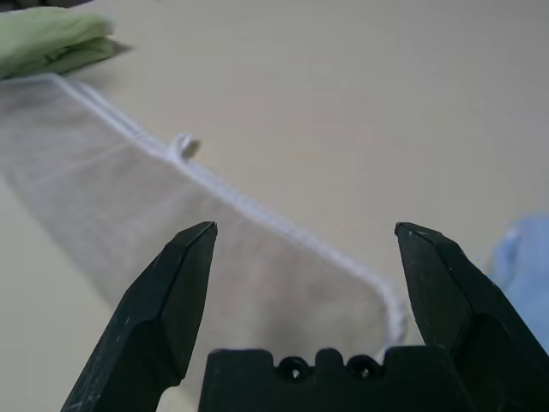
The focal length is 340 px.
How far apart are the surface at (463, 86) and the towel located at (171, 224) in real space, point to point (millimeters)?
357 millimeters

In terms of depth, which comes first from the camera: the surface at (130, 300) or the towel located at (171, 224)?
the surface at (130, 300)

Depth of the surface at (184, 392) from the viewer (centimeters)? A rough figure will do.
18 centimeters

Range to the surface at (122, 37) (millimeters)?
526 millimeters

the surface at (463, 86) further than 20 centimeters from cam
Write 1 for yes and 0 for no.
1

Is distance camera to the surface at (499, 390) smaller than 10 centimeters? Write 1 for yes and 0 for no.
1

